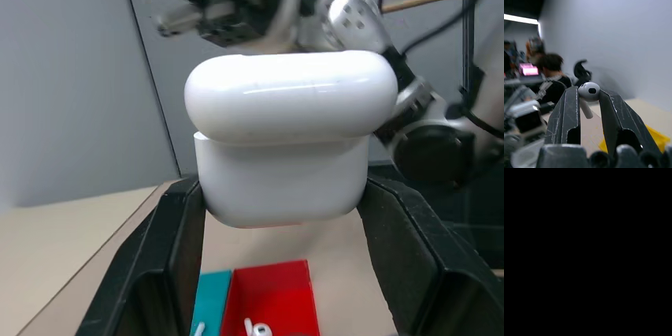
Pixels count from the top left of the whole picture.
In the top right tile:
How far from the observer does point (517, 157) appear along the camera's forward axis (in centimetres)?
20.7

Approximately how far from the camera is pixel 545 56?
96.7cm

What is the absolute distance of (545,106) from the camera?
0.246 m

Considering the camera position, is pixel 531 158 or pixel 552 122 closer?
pixel 552 122

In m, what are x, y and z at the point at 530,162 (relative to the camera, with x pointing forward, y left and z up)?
(0.208, 0.089, -0.123)

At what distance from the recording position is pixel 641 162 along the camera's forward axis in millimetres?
49

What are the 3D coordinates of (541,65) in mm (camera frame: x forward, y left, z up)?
(968, 329, 134)

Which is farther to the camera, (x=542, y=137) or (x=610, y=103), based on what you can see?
(x=542, y=137)

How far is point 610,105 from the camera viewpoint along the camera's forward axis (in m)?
0.073

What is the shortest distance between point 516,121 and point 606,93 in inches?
7.50

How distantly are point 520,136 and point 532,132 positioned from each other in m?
0.080

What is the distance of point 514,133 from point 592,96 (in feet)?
0.916

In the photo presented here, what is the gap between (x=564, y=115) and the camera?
0.065 m

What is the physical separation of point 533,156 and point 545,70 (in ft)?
2.665

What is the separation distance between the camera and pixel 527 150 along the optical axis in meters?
0.215

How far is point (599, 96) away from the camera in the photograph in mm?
99

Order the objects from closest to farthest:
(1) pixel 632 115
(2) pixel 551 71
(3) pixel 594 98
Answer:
(1) pixel 632 115
(3) pixel 594 98
(2) pixel 551 71

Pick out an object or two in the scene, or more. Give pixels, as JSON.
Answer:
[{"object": "seated person", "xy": [551, 75]}]
